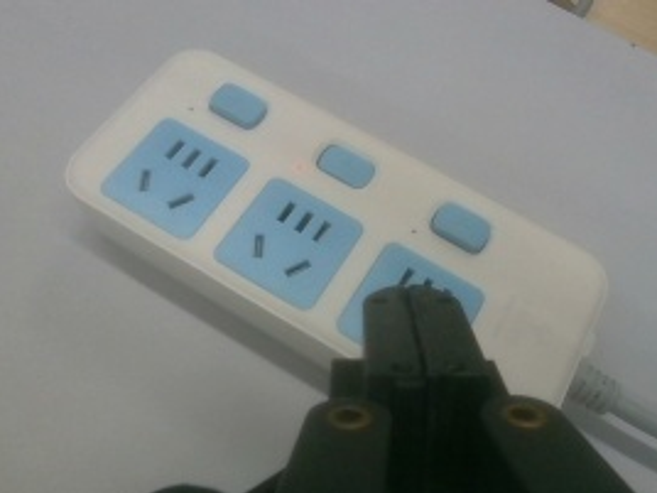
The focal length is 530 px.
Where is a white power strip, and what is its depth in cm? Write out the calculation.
Location: (261, 199)
Edge pixels: (108, 123), (571, 370)
Size in pixels = √((571 - 108)² + (370 - 123)²) = 525 px
Physical size ≈ 16.4 cm
Distance from the camera = focal length × physical size / size in pixels = 530 × 16.4 / 525 = 16.6 cm
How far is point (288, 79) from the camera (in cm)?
22.2
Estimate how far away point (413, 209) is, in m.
0.17
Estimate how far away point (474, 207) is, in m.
0.17
